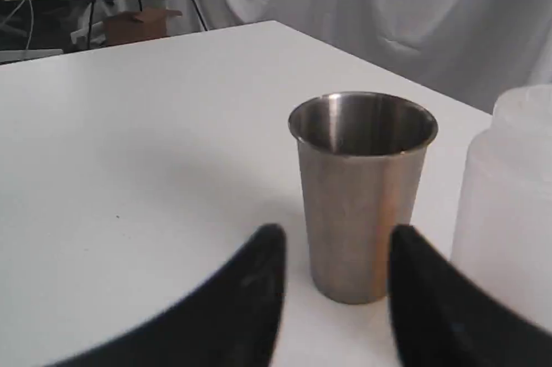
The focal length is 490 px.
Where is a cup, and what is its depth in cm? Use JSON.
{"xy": [360, 189], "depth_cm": 27.2}
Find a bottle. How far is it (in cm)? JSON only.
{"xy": [543, 202], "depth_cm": 19.9}
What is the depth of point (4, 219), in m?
0.38
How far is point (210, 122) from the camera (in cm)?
54.8
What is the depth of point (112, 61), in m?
0.69
